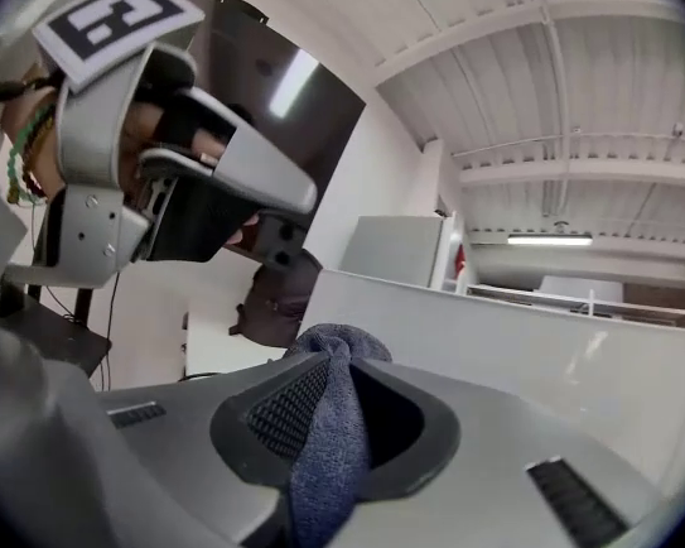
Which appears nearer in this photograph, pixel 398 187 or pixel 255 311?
pixel 255 311

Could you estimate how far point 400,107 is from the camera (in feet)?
4.83

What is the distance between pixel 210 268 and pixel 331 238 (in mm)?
651

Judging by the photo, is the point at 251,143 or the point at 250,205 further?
the point at 250,205

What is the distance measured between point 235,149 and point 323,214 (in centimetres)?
99.5

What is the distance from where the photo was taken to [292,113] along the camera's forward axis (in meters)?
0.43

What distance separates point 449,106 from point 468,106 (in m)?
0.18

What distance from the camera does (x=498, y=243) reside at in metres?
2.77

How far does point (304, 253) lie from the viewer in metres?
0.71

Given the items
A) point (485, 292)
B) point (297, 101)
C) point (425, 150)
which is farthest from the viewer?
point (485, 292)

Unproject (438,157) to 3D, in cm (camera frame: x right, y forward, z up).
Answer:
(97.7, 158.8, 116.1)

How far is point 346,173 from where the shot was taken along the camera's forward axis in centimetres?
110.4

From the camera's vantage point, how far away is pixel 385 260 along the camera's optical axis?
93.2 centimetres

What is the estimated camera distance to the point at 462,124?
137.7cm

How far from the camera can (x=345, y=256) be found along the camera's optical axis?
1.10 meters

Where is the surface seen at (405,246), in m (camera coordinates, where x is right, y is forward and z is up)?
(0.306, 0.887, 0.129)

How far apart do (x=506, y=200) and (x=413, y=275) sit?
2.54 m

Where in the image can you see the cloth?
[326,437]
